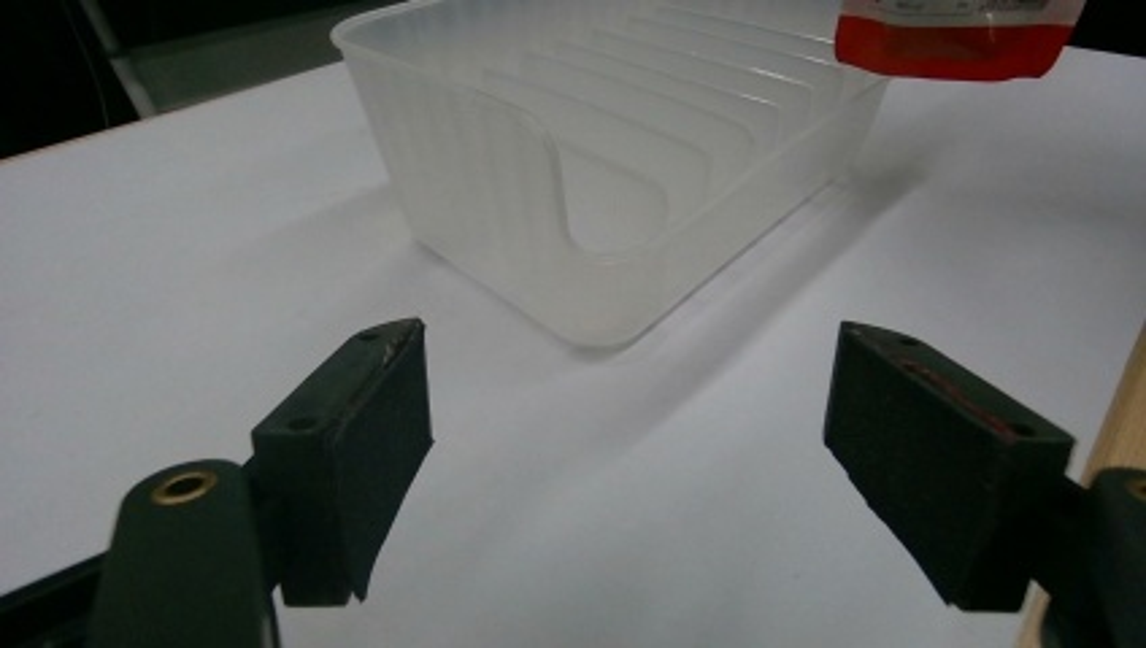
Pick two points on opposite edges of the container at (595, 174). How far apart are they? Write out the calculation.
Physical size: about 20.7 cm
Opposite edges: (390, 174), (833, 174)
Apparent size = 833 - 390 = 443 px
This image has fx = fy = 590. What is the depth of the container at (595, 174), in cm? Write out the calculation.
Distance from the camera = focal length * physical size / apparent size = 590 * 20.7 / 443 = 27.6 cm
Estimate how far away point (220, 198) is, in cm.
30.4
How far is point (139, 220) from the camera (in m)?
0.291
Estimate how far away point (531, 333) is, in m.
0.228
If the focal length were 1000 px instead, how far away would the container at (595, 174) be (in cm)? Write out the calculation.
Distance from the camera = focal length * physical size / apparent size = 1000 * 20.7 / 443 = 46.7 cm
